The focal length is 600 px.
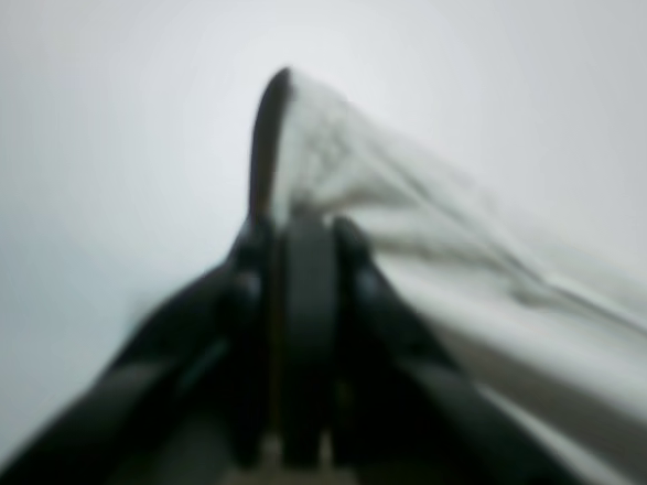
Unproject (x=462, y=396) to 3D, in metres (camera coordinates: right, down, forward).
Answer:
(0.018, 0.020, 0.078)

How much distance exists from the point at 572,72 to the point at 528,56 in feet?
0.060

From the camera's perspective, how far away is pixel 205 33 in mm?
187

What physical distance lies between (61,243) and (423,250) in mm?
102

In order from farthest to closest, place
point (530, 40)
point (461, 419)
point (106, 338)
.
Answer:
point (530, 40)
point (106, 338)
point (461, 419)

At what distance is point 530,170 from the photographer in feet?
0.690

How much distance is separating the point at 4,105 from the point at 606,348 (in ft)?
0.628

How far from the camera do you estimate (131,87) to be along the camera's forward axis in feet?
0.577

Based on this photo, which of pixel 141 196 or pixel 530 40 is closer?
pixel 141 196

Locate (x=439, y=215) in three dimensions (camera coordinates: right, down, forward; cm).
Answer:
(3.4, -0.8, 18.4)

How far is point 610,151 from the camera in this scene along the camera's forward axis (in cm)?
22.3

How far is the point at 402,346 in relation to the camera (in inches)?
3.47

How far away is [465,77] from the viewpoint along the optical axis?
0.212 meters

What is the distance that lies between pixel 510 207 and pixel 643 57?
9.2 cm

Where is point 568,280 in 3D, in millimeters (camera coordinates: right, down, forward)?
(77, 13, 194)

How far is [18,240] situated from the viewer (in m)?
0.155

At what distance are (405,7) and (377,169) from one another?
6.6cm

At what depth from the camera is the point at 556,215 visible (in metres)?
0.207

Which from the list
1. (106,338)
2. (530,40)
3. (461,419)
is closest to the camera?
(461,419)

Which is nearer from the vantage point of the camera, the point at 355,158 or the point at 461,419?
the point at 461,419

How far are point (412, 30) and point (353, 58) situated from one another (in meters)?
0.026

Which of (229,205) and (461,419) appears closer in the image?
(461,419)

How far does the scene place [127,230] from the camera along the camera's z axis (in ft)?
0.538
